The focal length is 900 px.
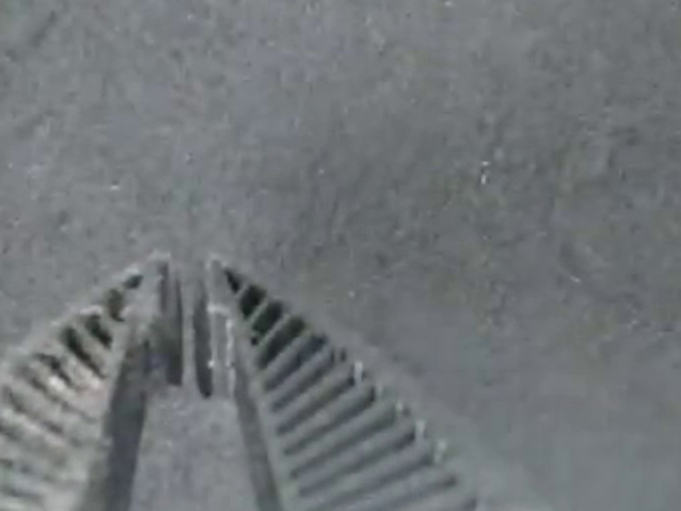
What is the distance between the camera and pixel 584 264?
16.1cm

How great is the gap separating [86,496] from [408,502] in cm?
3.1

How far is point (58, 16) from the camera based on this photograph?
14.7 centimetres

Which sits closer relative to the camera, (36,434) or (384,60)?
(36,434)

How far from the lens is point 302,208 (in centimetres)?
15.4

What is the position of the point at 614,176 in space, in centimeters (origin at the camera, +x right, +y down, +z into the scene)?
(4.6, -1.4, 15.9)

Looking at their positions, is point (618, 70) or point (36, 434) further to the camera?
point (618, 70)

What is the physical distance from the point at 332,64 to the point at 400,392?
0.228 ft

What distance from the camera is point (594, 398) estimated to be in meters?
0.16

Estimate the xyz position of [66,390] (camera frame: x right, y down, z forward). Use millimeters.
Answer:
(-30, 15, 99)

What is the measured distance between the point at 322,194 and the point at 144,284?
4.3 centimetres

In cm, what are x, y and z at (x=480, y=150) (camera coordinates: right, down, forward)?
(2.4, -1.8, 15.6)

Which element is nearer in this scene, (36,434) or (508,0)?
(36,434)

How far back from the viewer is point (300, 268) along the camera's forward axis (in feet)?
0.51

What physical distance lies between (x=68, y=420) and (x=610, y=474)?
0.341ft

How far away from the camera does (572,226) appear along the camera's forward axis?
0.16 m

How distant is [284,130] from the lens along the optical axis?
6.01 inches

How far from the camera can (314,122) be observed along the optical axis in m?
0.15

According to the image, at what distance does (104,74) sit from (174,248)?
3.2 cm

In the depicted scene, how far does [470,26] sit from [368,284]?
1.86 inches

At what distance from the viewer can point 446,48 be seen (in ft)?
0.51
